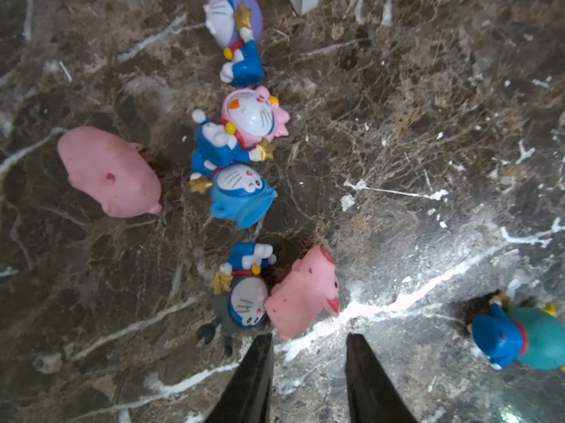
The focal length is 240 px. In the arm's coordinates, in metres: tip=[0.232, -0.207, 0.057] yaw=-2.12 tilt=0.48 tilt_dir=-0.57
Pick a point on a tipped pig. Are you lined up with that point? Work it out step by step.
Tipped pig: at (307, 289)
Spot straight below the gripper: (308, 321)
Gap right in the image ≈ 0.000 m
Gap up in the image ≈ 0.015 m
Image right, in the arm's axes = (cos(yaw), sin(yaw)) = (cos(-2.12), sin(-2.12)) = (-0.522, -0.853)
Image up, in the arm's axes = (-sin(yaw), cos(yaw)) = (0.853, -0.522)
Move = gap right × image right + gap up × image up = 0.000 × (-0.522, -0.853) + 0.015 × (0.853, -0.522) = (0.013, -0.008) m
New position = tip + move = (0.232, -0.207) + (0.013, -0.008) = (0.245, -0.215) m
Length of the move = √(0.013² + (-0.008)²) = 0.015 m
Lined up (within 0.02 m)? 0.015 < 0.02, so yes
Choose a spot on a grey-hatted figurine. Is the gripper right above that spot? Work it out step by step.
Grey-hatted figurine: at (245, 300)
Spot straight below the gripper: (308, 321)
Gap right in the image ≈ -0.031 m
Gap up in the image ≈ 0.009 m
Image right, in the arm's axes = (cos(yaw), sin(yaw)) = (cos(-2.12), sin(-2.12)) = (-0.522, -0.853)
Image up, in the arm's axes = (-sin(yaw), cos(yaw)) = (0.853, -0.522)
Move = gap right × image right + gap up × image up = -0.031 × (-0.522, -0.853) + 0.009 × (0.853, -0.522) = (0.024, 0.022) m
New position = tip + move = (0.232, -0.207) + (0.024, 0.022) = (0.256, -0.185) m
Length of the move = √(0.024² + 0.022²) = 0.033 m
Lined up (within 0.02 m)? 0.033 ≥ 0.02, so no
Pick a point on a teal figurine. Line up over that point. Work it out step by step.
Teal figurine: at (522, 338)
Spot straight below the gripper: (308, 321)
Gap right in the image ≈ 0.112 m
Gap up in the image ≈ -0.013 m
Image right, in the arm's axes = (cos(yaw), sin(yaw)) = (cos(-2.12), sin(-2.12)) = (-0.522, -0.853)
Image up, in the arm's axes = (-sin(yaw), cos(yaw)) = (0.853, -0.522)
Move = gap right × image right + gap up × image up = 0.112 × (-0.522, -0.853) + (-0.013) × (0.853, -0.522) = (-0.070, -0.089) m
New position = tip + move = (0.232, -0.207) + (-0.070, -0.089) = (0.162, -0.296) m
Length of the move = √((-0.070)² + (-0.089)²) = 0.113 m
Lined up before the move (within 0.02 m)? 0.113 ≥ 0.02, so no
